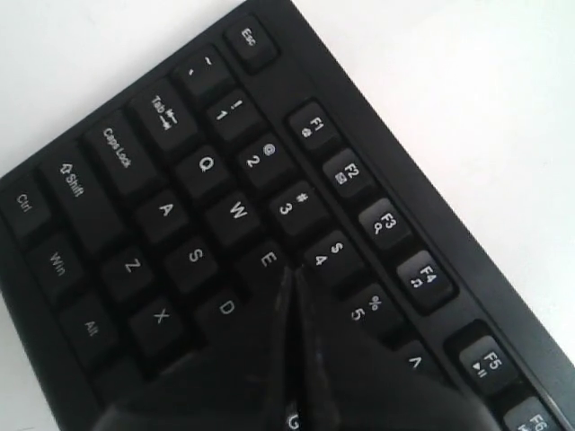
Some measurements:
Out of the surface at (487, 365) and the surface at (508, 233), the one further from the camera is the surface at (508, 233).
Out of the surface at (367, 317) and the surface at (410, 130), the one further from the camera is the surface at (410, 130).
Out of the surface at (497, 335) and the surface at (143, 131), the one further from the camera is the surface at (143, 131).
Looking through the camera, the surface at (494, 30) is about 16.9 centimeters away.
